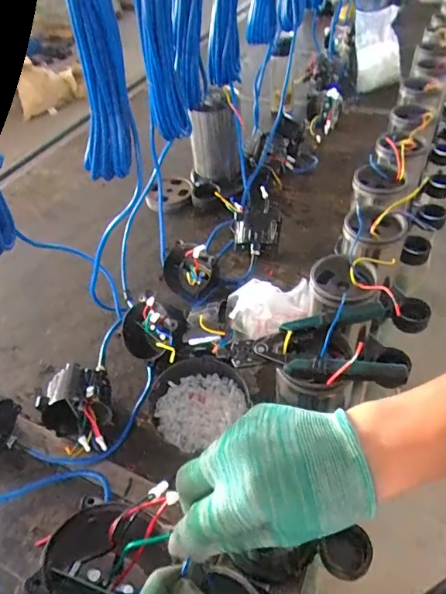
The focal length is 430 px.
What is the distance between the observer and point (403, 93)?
916 millimetres

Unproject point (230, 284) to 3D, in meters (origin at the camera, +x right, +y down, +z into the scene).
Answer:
(0.014, -0.024, 0.807)

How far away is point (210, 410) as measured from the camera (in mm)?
623

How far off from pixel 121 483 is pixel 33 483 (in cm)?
12.3

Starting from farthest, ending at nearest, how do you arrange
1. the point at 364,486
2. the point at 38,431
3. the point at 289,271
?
the point at 289,271 → the point at 38,431 → the point at 364,486

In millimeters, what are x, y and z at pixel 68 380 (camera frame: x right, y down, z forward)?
(-219, 119, 610)

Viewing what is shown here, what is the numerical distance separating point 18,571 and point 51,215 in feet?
2.32

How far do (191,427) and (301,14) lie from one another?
3.071ft

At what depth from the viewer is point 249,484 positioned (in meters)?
0.26

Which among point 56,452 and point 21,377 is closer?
point 56,452

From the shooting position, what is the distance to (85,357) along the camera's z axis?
0.73 metres

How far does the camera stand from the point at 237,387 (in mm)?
636

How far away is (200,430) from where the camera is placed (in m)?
0.61

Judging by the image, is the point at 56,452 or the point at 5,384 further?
the point at 5,384

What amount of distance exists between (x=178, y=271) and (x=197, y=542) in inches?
22.22

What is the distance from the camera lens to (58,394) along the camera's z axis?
1.937 feet

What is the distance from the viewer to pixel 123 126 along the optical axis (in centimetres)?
54.4

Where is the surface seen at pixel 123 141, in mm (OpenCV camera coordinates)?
(-128, -201, 554)

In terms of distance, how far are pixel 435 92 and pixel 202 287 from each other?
67.0 cm

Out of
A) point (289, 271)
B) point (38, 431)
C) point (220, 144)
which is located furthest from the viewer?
point (220, 144)

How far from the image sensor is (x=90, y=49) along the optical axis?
0.47 m

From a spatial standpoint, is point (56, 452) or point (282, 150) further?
point (282, 150)

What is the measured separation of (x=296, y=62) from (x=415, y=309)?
101.2 cm
